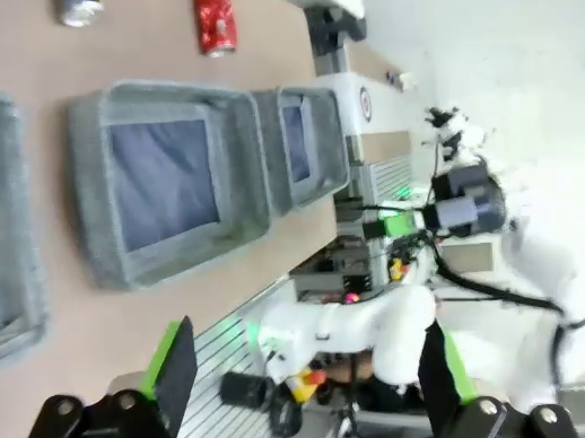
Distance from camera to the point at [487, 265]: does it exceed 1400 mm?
Yes
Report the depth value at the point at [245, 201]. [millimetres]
About 635 mm
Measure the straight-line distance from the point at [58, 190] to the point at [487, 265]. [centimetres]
About 277.2 cm
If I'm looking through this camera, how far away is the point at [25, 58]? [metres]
About 0.350 m
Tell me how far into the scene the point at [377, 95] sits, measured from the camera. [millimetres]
About 2154 mm
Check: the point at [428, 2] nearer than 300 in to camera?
Yes
